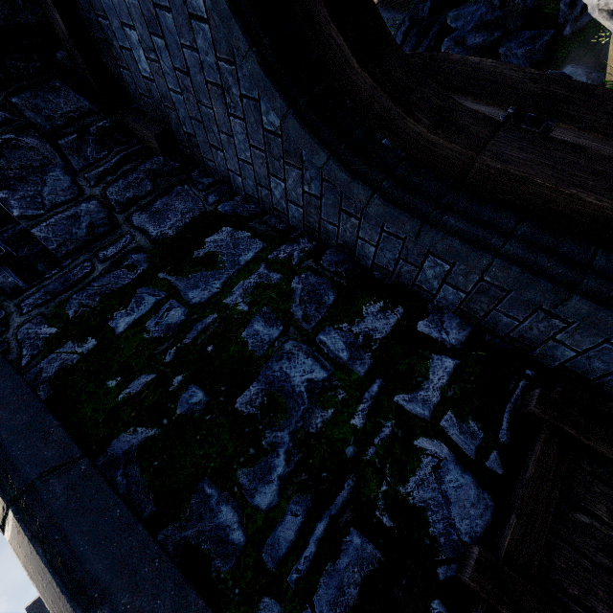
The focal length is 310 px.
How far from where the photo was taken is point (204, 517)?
1.71m

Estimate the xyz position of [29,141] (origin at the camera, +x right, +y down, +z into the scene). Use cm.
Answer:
(-245, -146, 271)

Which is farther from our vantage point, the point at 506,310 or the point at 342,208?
the point at 342,208

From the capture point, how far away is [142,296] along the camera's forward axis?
2504mm

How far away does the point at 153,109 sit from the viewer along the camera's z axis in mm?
3043

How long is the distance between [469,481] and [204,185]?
10.9ft

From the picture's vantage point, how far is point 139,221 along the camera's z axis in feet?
9.38

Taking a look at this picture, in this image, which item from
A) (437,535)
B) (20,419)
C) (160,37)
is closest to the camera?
(437,535)

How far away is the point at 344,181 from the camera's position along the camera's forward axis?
180 cm

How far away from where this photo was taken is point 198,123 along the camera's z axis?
2736 mm

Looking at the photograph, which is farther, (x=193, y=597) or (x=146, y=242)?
(x=146, y=242)

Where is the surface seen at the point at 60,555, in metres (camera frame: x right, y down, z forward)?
(-1.16, 1.18, 1.45)

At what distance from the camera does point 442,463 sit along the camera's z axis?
1843 millimetres

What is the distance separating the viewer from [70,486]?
65.1 inches

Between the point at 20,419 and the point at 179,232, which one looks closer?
the point at 20,419

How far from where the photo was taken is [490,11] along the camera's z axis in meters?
18.2

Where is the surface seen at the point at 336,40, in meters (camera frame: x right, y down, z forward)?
(0.16, -1.40, 1.61)

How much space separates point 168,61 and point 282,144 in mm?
1190

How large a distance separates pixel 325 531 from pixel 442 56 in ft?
9.54

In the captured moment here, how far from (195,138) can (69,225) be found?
1.38 metres

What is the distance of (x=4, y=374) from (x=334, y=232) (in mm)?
2563

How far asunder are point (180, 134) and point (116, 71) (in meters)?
0.84

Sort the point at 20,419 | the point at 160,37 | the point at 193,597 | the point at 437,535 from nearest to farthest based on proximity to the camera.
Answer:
the point at 193,597
the point at 437,535
the point at 20,419
the point at 160,37
